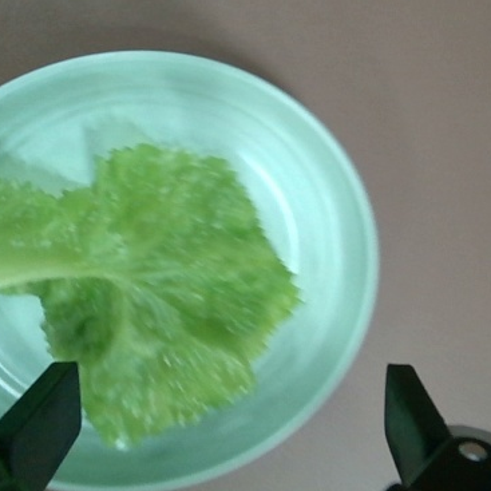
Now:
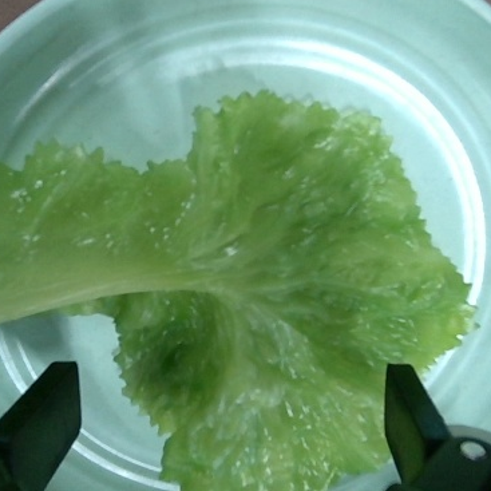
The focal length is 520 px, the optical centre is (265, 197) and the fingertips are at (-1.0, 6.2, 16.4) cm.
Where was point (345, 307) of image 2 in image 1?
[206, 289]
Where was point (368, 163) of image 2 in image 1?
[221, 190]
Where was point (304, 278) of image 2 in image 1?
[174, 269]
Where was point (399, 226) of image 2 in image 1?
[244, 233]
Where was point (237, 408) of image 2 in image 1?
[124, 356]
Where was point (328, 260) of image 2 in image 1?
[192, 257]
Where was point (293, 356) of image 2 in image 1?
[167, 322]
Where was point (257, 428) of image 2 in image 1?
[142, 373]
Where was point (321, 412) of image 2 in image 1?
[190, 363]
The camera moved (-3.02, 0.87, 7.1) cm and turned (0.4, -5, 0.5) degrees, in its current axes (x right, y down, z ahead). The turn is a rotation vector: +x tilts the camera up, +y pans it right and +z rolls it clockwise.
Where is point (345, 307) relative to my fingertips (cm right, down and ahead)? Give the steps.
Same point in image 1: (206, 289)
Lens distortion: small
Without the rotation = (206, 289) rotated by (-0.4, 5, -0.5) degrees = (252, 293)
Parallax in x = 252 - 345 = -93 px
Pixels from centre = 252 - 265 = -13 px
Depth = (focal length * move right - pixels from centre * move ahead) / parallax = (520 * (-3.02) - (-13) * 7.1) / (-93) = (-1570.4 - (-92.3)) / (-93) = -1478.1 / (-93) = 15.9 cm
Right of the camera = (x - centre x) * depth / focal length = (345 - 265) * 15.9 / 520 = 2.4 cm
Down from the camera = (y - centre y) * depth / focal length = (307 - 197) * 15.9 / 520 = 3.4 cm
Offset = (right, down, depth) - fingertips = (2.4, 3.4, 15.9) - (-1.0, 6.2, 16.4) = (3.4, -2.8, -0.5) cm
Between the fingers? no
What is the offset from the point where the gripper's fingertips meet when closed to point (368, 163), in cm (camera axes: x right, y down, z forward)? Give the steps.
Same point in image 1: (221, 190)
Lens distortion: small
Without the rotation = (221, 190) rotated by (-0.4, 5, -0.5) degrees = (266, 194)
Parallax in x = 266 - 368 = -102 px
Pixels from centre = 266 - 265 = 1 px
Depth = (focal length * move right - pixels from centre * move ahead) / parallax = (520 * (-3.02) - 1 * 7.1) / (-102) = (-1570.4 - 7.1) / (-102) = -1577.5 / (-102) = 15.5 cm
Right of the camera = (x - centre x) * depth / focal length = (368 - 265) * 15.5 / 520 = 3.1 cm
Down from the camera = (y - centre y) * depth / focal length = (163 - 197) * 15.5 / 520 = -1.0 cm
Offset = (right, down, depth) - fingertips = (3.1, -1.0, 15.5) - (-1.0, 6.2, 16.4) = (4.1, -7.2, -0.9) cm
Between the fingers? no
